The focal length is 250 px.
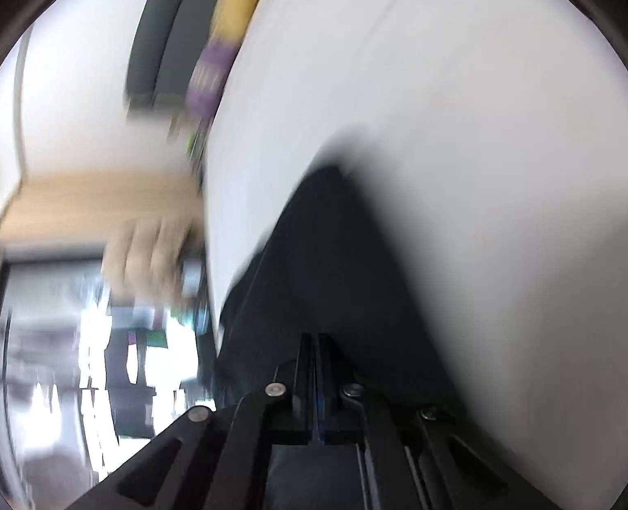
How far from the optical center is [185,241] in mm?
1341

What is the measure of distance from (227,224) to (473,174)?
38.5 centimetres

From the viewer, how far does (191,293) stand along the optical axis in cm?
131.6

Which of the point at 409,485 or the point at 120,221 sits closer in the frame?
the point at 409,485

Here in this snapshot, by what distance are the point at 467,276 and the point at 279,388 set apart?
0.072m

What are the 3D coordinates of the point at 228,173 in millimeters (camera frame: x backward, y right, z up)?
(-429, -154, 152)

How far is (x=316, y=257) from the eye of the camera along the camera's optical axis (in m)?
0.138

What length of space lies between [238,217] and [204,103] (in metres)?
0.852

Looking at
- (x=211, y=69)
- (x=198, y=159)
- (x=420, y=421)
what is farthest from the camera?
(x=198, y=159)

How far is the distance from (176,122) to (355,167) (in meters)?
2.032

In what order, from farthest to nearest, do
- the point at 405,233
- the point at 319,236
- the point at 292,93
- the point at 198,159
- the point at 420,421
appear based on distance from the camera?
the point at 198,159 → the point at 292,93 → the point at 319,236 → the point at 405,233 → the point at 420,421

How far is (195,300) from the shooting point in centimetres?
132.8

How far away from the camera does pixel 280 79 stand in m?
0.227

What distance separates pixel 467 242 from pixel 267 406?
82mm

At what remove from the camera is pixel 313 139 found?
159 mm

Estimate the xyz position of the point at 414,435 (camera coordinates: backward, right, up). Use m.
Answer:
(-0.059, 0.032, -0.055)

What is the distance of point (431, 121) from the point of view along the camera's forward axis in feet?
0.259

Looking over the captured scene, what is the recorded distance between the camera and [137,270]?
1111mm

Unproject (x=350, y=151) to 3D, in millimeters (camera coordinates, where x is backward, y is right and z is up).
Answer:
(-123, 19, 54)

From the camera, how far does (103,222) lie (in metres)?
1.258

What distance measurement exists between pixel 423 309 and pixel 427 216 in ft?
0.109

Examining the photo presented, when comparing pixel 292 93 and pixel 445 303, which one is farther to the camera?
pixel 292 93

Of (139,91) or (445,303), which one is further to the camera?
(139,91)
